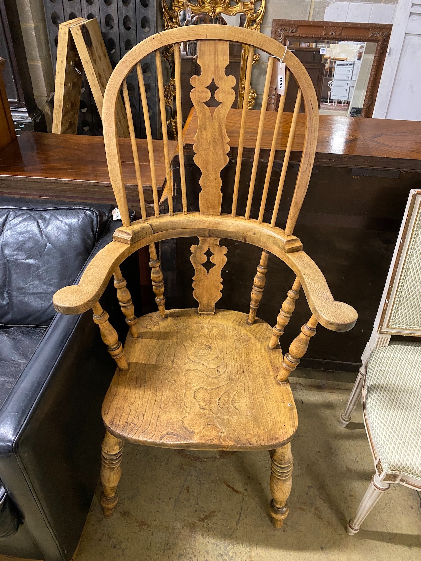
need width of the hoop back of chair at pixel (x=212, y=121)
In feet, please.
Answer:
1.6 ft.
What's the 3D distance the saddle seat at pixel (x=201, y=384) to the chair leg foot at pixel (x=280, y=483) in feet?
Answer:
1.1 ft.
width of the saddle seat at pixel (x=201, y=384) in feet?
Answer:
1.4 ft.
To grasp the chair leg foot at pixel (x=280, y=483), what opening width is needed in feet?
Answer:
0.2 ft.
